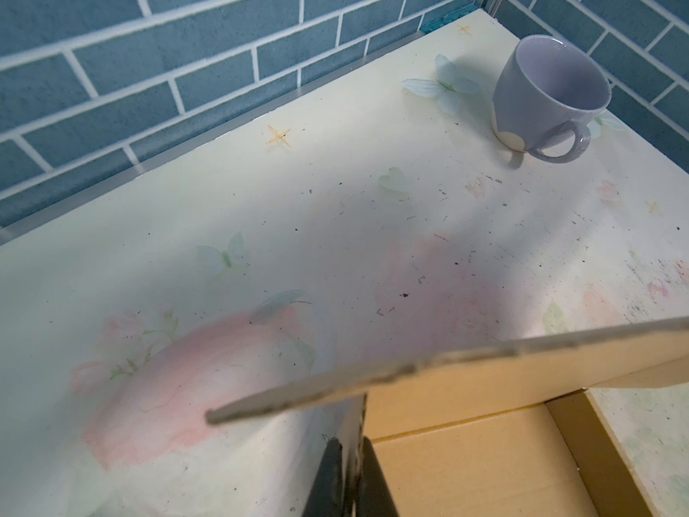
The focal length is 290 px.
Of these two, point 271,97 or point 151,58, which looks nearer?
point 151,58

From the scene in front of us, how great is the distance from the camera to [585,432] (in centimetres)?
21.3

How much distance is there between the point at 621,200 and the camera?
38.9 centimetres

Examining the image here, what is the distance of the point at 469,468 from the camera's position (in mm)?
213

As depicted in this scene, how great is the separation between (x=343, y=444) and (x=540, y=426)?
232 mm

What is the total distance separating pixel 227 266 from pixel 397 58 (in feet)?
1.210

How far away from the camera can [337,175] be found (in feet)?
1.080

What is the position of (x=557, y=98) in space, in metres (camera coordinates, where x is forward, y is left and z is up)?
(0.387, -0.273, 0.190)

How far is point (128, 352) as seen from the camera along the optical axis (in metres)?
0.223

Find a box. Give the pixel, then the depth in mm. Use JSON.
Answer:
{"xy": [480, 465], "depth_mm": 215}

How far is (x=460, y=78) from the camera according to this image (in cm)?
44.1

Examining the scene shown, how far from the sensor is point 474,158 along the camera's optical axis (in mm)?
376

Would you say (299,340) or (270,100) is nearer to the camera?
(299,340)

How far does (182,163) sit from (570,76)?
1.527 feet

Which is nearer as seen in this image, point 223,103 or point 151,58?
point 151,58

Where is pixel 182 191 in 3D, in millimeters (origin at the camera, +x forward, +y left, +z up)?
(290, 158, 60)

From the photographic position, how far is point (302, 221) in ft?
0.974

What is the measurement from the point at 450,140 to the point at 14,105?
410mm
